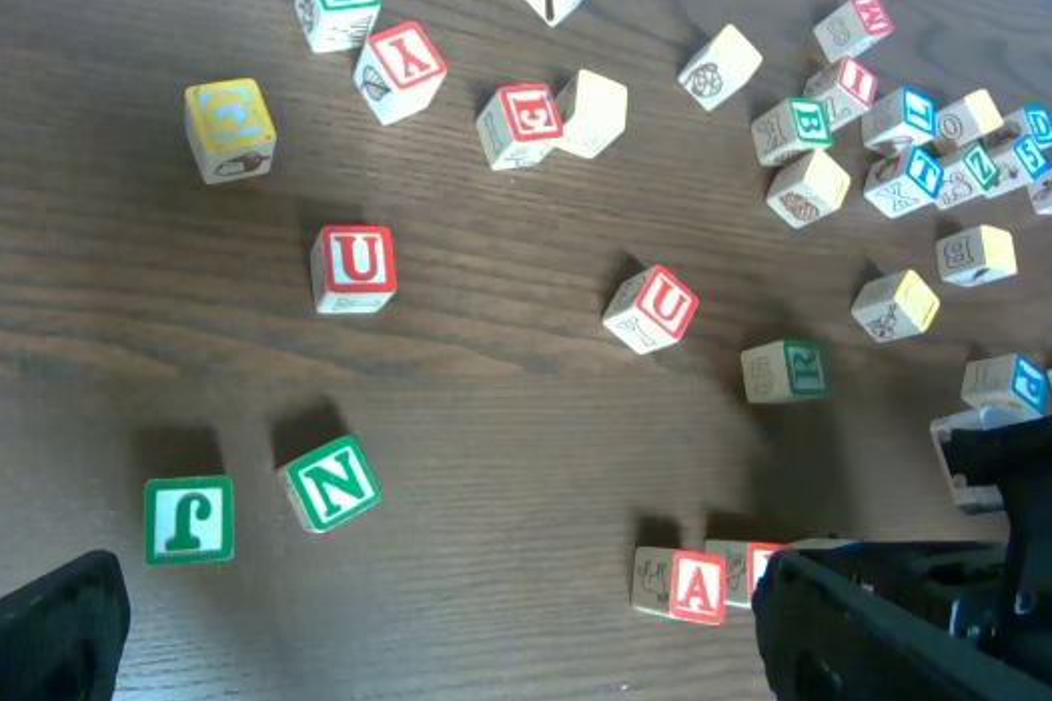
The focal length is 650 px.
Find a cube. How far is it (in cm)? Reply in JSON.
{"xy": [227, 117], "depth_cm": 26.9}
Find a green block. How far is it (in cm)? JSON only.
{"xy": [331, 481], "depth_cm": 25.2}
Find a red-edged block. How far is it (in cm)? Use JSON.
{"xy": [353, 255], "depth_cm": 27.6}
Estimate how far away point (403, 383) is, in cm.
30.3
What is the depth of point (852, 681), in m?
0.071
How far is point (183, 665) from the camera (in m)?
0.249
